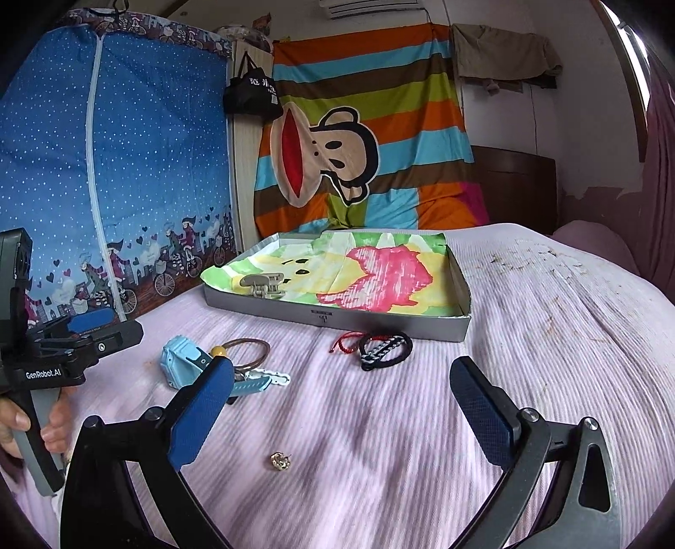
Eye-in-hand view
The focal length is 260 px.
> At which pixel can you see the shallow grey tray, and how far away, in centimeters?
[338, 317], 27.9 centimeters
